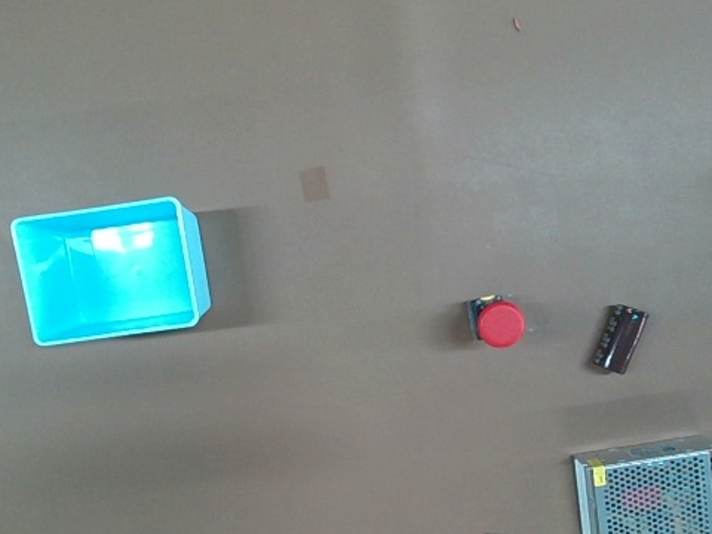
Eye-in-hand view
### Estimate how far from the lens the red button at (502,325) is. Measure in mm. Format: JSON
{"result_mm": 471}

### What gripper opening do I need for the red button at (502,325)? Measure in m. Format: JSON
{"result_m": 0.038}

